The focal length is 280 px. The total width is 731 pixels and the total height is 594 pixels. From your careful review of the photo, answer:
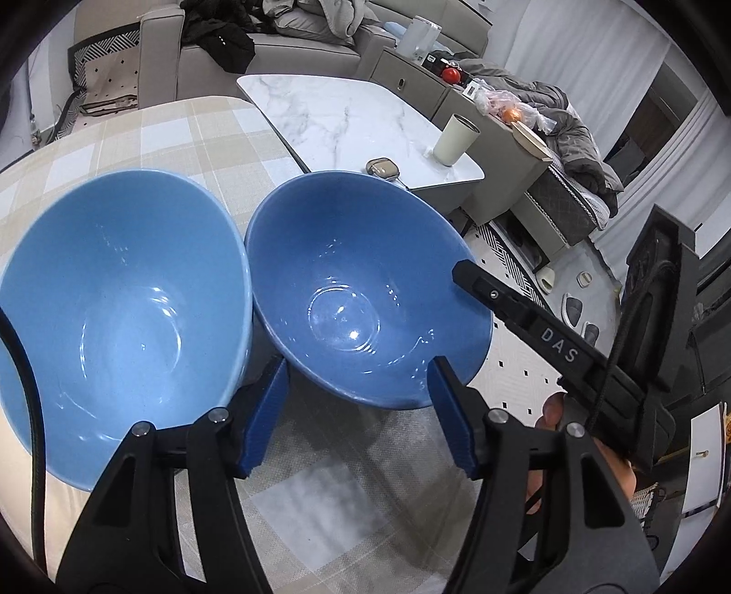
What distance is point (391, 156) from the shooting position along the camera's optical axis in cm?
67.0

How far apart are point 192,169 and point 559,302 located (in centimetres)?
210.0

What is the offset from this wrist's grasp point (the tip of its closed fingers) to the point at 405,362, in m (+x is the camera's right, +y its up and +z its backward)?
(0.042, -0.027, -0.095)

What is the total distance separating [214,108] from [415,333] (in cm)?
53.1

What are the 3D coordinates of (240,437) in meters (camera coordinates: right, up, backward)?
(-0.035, -0.045, -0.071)

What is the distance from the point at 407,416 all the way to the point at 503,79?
2.818 meters

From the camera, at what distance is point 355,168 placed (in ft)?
1.914

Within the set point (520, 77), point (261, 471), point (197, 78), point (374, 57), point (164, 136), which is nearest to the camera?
point (261, 471)

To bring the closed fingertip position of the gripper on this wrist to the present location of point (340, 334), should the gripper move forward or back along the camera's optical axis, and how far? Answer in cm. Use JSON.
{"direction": "forward", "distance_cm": 10.9}

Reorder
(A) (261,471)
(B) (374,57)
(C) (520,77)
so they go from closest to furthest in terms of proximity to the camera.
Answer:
(A) (261,471)
(B) (374,57)
(C) (520,77)

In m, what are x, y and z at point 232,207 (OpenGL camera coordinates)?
(-0.143, 0.095, -0.293)

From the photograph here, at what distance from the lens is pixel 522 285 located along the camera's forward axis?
1494mm

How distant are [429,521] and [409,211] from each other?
1.020 feet

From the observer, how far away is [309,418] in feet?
0.719

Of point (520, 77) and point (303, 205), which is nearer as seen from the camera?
point (303, 205)

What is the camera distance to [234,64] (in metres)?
1.100

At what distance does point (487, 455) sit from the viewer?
6.2cm

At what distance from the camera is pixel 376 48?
4.439ft

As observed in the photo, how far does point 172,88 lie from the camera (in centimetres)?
94.8

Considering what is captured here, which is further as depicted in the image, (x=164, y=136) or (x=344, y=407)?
(x=164, y=136)

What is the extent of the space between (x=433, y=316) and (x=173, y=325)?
226 mm

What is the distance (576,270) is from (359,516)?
225.0 cm

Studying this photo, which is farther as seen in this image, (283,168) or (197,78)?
(197,78)

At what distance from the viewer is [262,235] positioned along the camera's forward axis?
186 mm

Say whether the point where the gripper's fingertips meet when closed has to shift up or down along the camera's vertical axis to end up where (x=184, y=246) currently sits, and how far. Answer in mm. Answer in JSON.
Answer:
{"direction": "up", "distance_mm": 67}

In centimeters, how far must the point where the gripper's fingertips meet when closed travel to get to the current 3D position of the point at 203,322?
11.6

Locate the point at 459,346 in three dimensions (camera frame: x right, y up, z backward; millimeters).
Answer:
(84, -46, -212)
